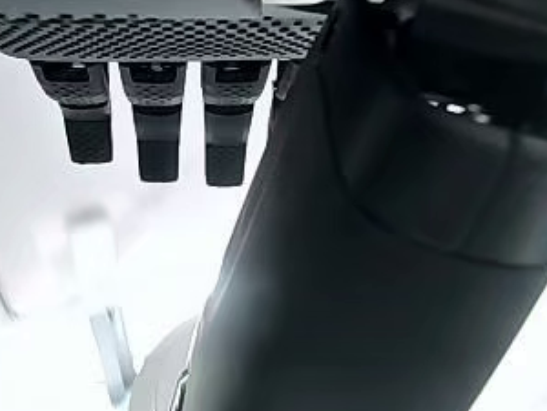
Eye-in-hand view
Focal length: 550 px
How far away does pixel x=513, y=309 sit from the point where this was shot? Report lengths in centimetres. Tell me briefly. Estimated at 7 centimeters.
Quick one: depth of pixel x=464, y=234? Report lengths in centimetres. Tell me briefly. Estimated at 6 centimeters.
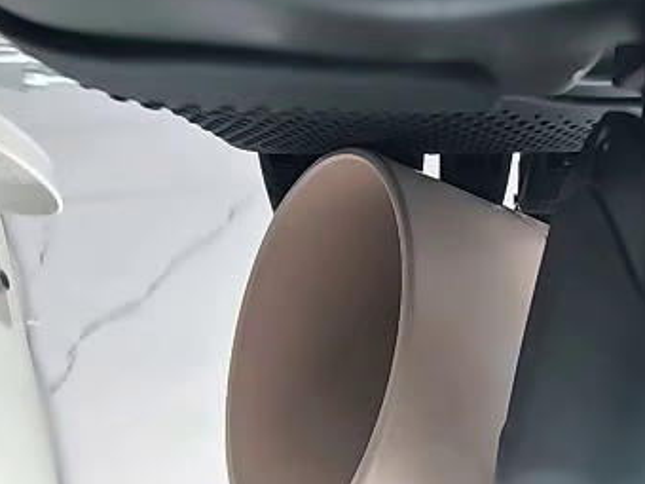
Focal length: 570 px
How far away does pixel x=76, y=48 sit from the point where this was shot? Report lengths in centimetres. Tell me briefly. Estimated at 7 centimeters.
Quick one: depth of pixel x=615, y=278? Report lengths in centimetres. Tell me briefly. Estimated at 6 centimeters.
